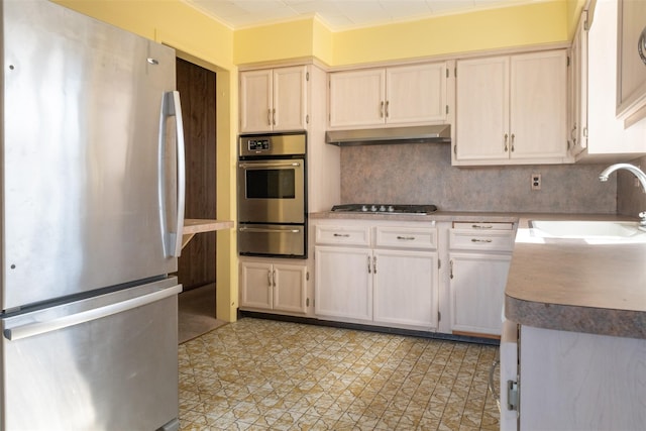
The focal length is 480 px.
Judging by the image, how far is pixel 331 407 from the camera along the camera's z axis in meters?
2.36

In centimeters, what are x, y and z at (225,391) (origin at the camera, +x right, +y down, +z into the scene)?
(-52, 95, 256)

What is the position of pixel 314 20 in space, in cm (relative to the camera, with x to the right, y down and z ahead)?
(-7, -152, 371)

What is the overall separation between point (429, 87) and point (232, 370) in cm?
250

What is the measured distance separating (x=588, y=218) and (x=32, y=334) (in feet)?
9.55

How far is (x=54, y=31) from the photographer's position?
1.54m

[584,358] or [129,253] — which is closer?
[584,358]

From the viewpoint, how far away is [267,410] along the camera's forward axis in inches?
91.7

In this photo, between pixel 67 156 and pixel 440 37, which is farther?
pixel 440 37

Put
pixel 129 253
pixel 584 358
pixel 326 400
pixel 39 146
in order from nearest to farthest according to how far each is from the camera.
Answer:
pixel 584 358 < pixel 39 146 < pixel 129 253 < pixel 326 400

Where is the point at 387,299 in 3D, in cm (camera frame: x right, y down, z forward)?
(48, 63, 358)

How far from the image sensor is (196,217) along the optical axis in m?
5.46

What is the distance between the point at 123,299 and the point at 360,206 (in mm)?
2531

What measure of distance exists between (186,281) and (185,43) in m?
2.79

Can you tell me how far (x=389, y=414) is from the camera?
90.1 inches

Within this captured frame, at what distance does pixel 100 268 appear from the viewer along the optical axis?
173cm

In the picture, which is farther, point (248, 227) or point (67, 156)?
point (248, 227)

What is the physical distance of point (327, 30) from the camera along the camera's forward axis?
12.9 ft

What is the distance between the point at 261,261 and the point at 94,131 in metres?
2.40

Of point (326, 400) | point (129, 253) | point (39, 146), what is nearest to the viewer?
point (39, 146)

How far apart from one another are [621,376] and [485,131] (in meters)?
3.05

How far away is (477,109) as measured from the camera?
140 inches

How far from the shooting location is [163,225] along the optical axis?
198 centimetres
